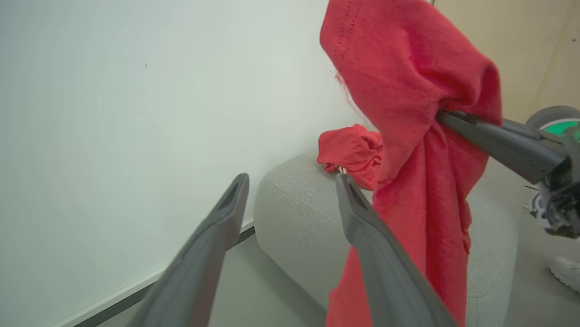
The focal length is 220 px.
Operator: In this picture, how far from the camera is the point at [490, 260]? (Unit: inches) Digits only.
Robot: 14.2
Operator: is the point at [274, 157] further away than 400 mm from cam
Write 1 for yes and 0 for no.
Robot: 1
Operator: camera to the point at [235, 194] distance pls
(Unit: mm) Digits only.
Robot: 97
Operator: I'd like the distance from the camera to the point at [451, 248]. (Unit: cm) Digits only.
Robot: 15.2
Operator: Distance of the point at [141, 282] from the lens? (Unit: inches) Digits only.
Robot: 22.8
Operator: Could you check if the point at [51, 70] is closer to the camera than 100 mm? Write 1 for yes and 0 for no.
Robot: 0
